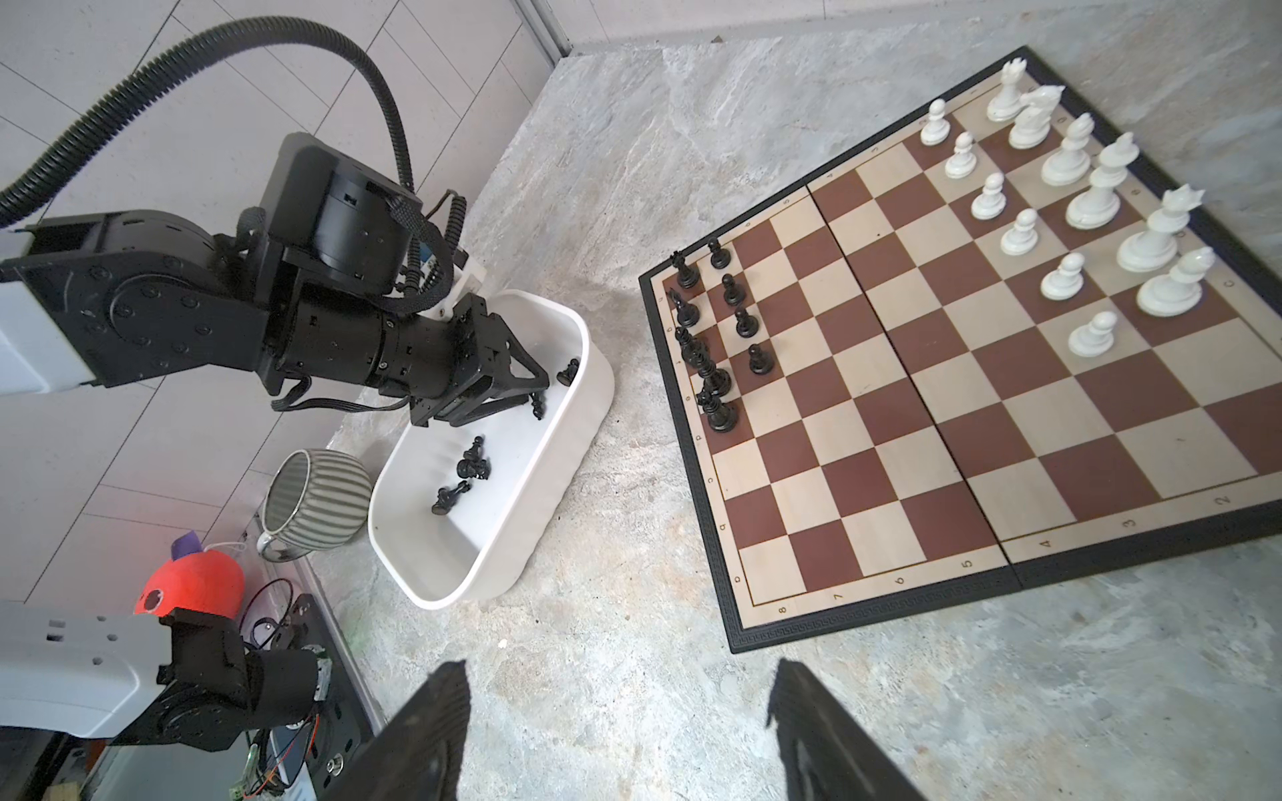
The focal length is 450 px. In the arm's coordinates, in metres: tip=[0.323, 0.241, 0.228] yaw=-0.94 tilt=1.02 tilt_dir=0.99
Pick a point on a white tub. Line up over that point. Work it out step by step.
White tub: at (451, 557)
Spot straight below the gripper: (788, 675)
Error right in the picture ≈ -0.285 m
Error up in the picture ≈ 0.091 m
Picture right, in the arm's axes = (cos(yaw), sin(yaw)) = (cos(-0.94), sin(-0.94)) = (0.590, -0.808)
Picture up, in the arm's axes = (-sin(yaw), cos(yaw)) = (0.808, 0.590)
Move = error right × picture right + error up × picture up = -0.285 × (0.590, -0.808) + 0.091 × (0.808, 0.590) = (-0.095, 0.284) m
New position = tip + move = (0.323, 0.241) + (-0.095, 0.284) = (0.228, 0.525) m
Length of the move = √((-0.095)² + 0.284²) = 0.299 m
Lined up before moving (within 0.02 m)? 0.299 ≥ 0.02, so no
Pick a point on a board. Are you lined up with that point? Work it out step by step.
Board: at (941, 462)
Spot straight below the gripper: (788, 675)
Error right in the picture ≈ 0.098 m
Error up in the picture ≈ 0.097 m
Picture right, in the arm's axes = (cos(yaw), sin(yaw)) = (cos(-0.94), sin(-0.94)) = (0.590, -0.808)
Picture up, in the arm's axes = (-sin(yaw), cos(yaw)) = (0.808, 0.590)
Move = error right × picture right + error up × picture up = 0.098 × (0.590, -0.808) + 0.097 × (0.808, 0.590) = (0.136, -0.022) m
New position = tip + move = (0.323, 0.241) + (0.136, -0.022) = (0.459, 0.219) m
Length of the move = √(0.136² + (-0.022)²) = 0.138 m
Lined up (within 0.02 m)? 0.138 ≥ 0.02, so no
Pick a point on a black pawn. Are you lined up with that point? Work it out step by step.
Black pawn: at (745, 324)
Spot straight below the gripper: (788, 675)
Error right in the picture ≈ 0.009 m (as if seen from straight overhead; perspective puts the point's pixel left of the landing spot)
Error up in the picture ≈ 0.210 m
Picture right, in the arm's axes = (cos(yaw), sin(yaw)) = (cos(-0.94), sin(-0.94)) = (0.590, -0.808)
Picture up, in the arm's axes = (-sin(yaw), cos(yaw)) = (0.808, 0.590)
Move = error right × picture right + error up × picture up = 0.009 × (0.590, -0.808) + 0.210 × (0.808, 0.590) = (0.175, 0.117) m
New position = tip + move = (0.323, 0.241) + (0.175, 0.117) = (0.498, 0.358) m
Length of the move = √(0.175² + 0.117²) = 0.211 m
Lined up (within 0.02 m)? 0.211 ≥ 0.02, so no
